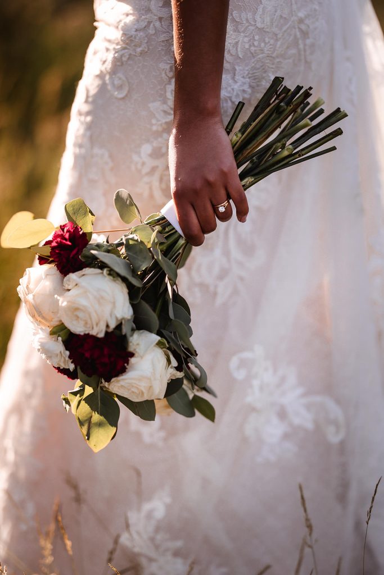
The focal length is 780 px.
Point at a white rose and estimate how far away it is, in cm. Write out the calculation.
Pixel: (145, 369)
Edges: (132, 401), (158, 336)
Size in the image = √((158 − 132)² + (401 − 336)²) = 70 px
Real size ≈ 7.1 cm
Depth = focal length × real size ÷ size in the image = 780 × 7.1 ÷ 70 = 79.1 cm
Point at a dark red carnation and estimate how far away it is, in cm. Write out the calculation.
Pixel: (99, 354)
Edges: (66, 346), (129, 360)
Size in the image = √((129 − 66)² + (360 − 346)²) = 65 px
Real size ≈ 6.6 cm
Depth = focal length × real size ÷ size in the image = 780 × 6.6 ÷ 65 = 79.2 cm
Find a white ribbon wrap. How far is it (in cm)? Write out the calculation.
Pixel: (171, 215)
Edges: (166, 204), (183, 237)
Size in the image = √((183 − 166)² + (237 − 204)²) = 37 px
Real size ≈ 4.4 cm
Depth = focal length × real size ÷ size in the image = 780 × 4.4 ÷ 37 = 92.8 cm
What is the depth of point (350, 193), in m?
1.055
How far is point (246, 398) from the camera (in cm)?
108.9
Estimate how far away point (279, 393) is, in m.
1.093
